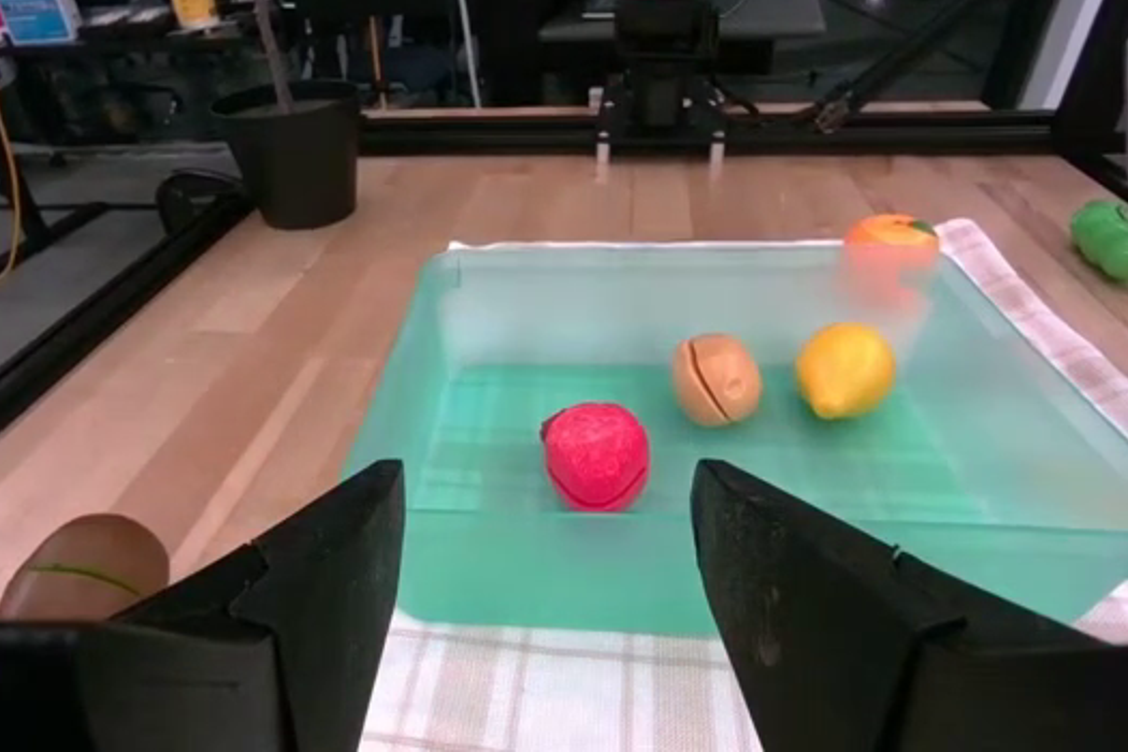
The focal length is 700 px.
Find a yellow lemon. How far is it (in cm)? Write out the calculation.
Pixel: (843, 366)
Edges: (837, 326), (855, 414)
Apparent size = sqrt((855 - 837)^2 + (414 - 326)^2) = 90 px
True size ≈ 4.3 cm
Depth = focal length * true size / apparent size = 700 * 4.3 / 90 = 33.4 cm
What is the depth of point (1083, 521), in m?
0.236
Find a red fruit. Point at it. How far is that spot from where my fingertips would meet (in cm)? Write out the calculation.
Where the fingertips would meet: at (554, 494), depth ≈ 11.0 cm
Red fruit: at (596, 439), depth ≈ 27.6 cm
Ahead = object depth - fingertip depth = 27.6 - 11.0 = 16.6 cm
Right of the fingertips ≈ 3.2 cm
Down from the fingertips ≈ 0.7 cm
Total distance = sqrt(ahead^2 + right^2 + down^2) = sqrt(16.6^2 + 3.2^2 + 0.7^2) = 16.9 cm
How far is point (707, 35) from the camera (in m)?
0.611
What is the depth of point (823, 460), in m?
0.318
